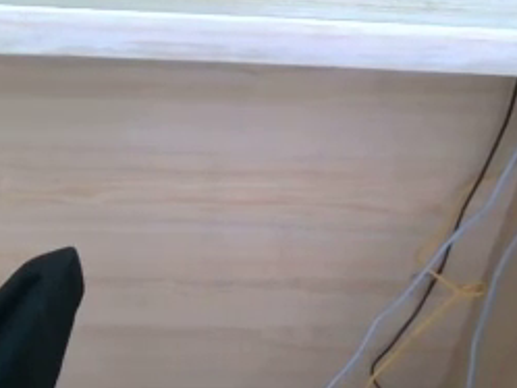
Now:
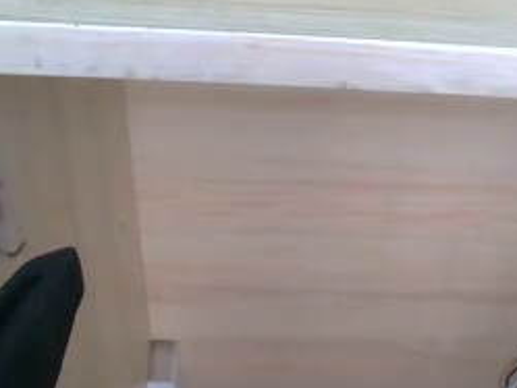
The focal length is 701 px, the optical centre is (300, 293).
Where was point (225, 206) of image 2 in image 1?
[45, 192]
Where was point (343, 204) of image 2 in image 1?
[162, 190]
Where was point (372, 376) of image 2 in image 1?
[236, 365]
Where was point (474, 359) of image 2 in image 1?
[335, 349]
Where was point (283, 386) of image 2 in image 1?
[149, 375]
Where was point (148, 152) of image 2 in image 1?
out of view
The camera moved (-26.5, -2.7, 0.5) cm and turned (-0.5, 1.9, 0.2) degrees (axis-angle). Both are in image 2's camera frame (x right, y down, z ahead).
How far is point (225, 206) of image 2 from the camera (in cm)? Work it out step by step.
Match in image 1: (45, 192)
Lens distortion: small
Corrected for the turn = (45, 192) rotated by (0.5, -1.9, -0.2) degrees = (18, 185)
Parallax in x = 18 − 225 = -207 px
Pixels from centre = 18 − 300 = -282 px
Depth = (focal length × move right − pixels from centre × move ahead) / parallax = (701 × (-26.5) − (-282) × 0.5) / (-207) = (-18576.5 − (-141)) / (-207) = -18435.5 / (-207) = 89.1 cm
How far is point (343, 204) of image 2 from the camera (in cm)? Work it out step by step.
Match in image 1: (162, 190)
Lens distortion: small
Corrected for the turn = (162, 190) rotated by (0.5, -1.9, -0.2) degrees = (137, 184)
Parallax in x = 137 − 343 = -206 px
Pixels from centre = 137 − 300 = -163 px
Depth = (focal length × move right − pixels from centre × move ahead) / parallax = (701 × (-26.5) − (-163) × 0.5) / (-206) = (-18576.5 − (-81.5)) / (-206) = -18495 / (-206) = 89.8 cm
